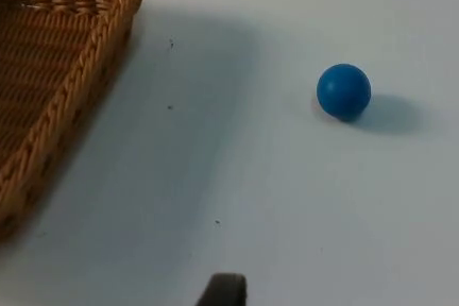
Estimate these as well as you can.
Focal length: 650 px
Edge to edge, the blue ball seen at (344,91) spans 40 mm.
